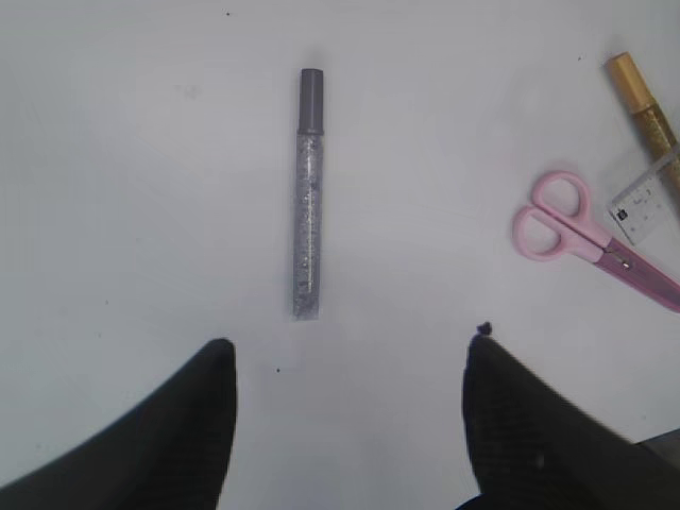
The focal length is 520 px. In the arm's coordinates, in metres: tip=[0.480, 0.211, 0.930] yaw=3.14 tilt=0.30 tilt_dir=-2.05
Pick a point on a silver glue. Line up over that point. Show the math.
Silver glue: pixel (309, 191)
Where the gripper would land: (305, 277)
Error right in the image ≈ 0.003 m
Error up in the image ≈ 0.044 m
Image right, in the arm's axes = (cos(yaw), sin(yaw)) = (cos(3.14), sin(3.14)) = (-1.000, 0.002)
Image up, in the arm's axes = (-sin(yaw), cos(yaw)) = (-0.002, -1.000)
Move = error right × image right + error up × image up = 0.003 × (-1.000, 0.002) + 0.044 × (-0.002, -1.000) = (-0.003, -0.044) m
Target = tip + move = (0.480, 0.211) + (-0.003, -0.044) = (0.477, 0.167) m
Distance to move = √((-0.003)² + (-0.044)²) = 0.044 m
Lined up already (within 0.02 m)? 0.044 ≥ 0.02, so no
